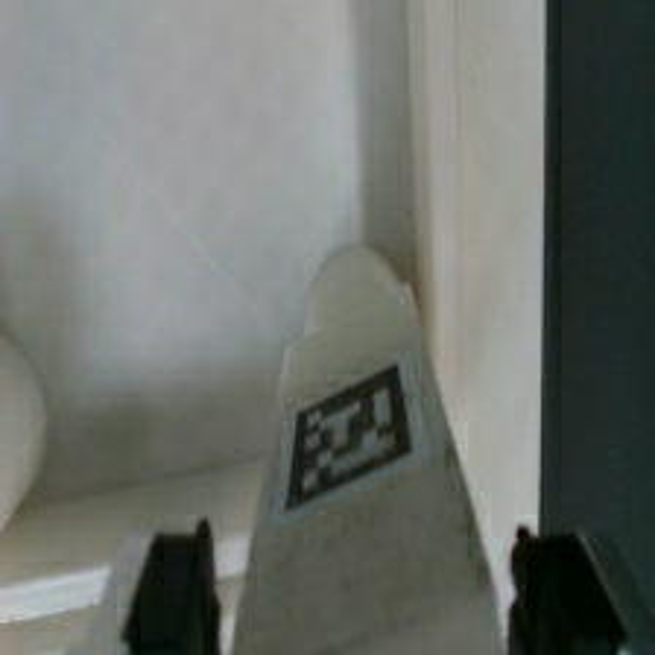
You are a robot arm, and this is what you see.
The depth at the point at 188,478 is 150 mm.
The depth at the point at 273,194 is 136 mm.
The depth at the point at 252,226 is 138 mm.
The depth at the point at 21,203 is 135 mm.
The depth at the point at 422,194 is 122 mm.
The depth at the point at 276,486 is 79 mm.
From the viewpoint of this photo, the point at 103,530 is 141 mm away.
The 3D distance between the point at 422,194 and the point at 273,194 comes to 44 mm.
